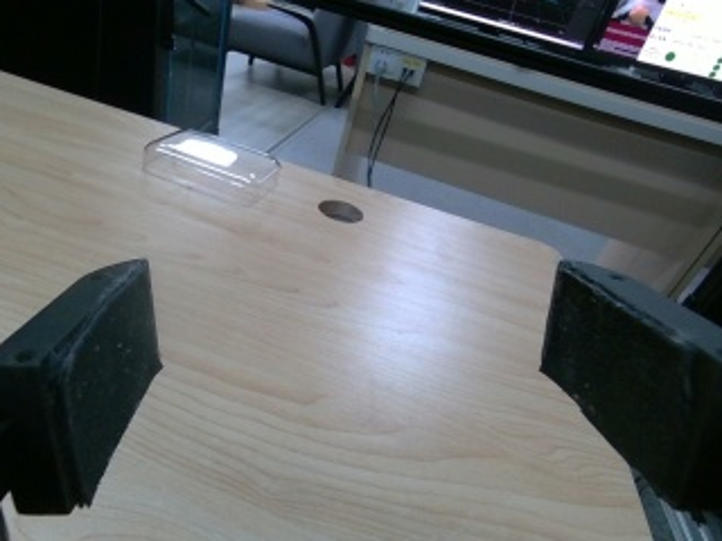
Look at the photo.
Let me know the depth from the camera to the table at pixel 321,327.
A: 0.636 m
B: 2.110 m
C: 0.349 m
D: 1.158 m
C
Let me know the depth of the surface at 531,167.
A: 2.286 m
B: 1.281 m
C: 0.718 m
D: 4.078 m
B
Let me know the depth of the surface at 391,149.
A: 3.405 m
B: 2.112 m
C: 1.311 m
C
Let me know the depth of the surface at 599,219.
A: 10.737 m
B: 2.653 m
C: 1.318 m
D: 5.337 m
C
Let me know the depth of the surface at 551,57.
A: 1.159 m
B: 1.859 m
A
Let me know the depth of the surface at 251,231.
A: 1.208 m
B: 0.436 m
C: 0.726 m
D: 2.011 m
B
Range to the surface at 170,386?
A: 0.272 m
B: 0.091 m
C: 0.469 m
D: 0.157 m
A
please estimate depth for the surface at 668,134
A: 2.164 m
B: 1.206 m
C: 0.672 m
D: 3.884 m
B
